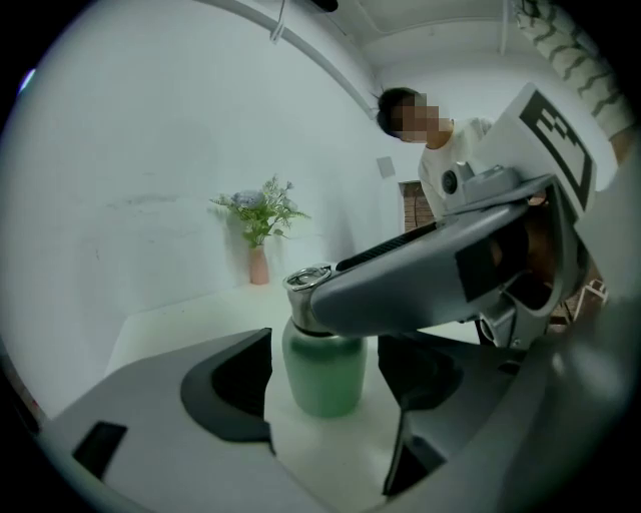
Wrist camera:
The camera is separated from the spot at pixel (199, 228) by 1.2 feet.
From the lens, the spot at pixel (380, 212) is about 4.7 feet away.
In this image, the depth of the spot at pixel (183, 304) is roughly 1.0 feet.
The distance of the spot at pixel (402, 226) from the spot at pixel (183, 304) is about 5.9 feet.
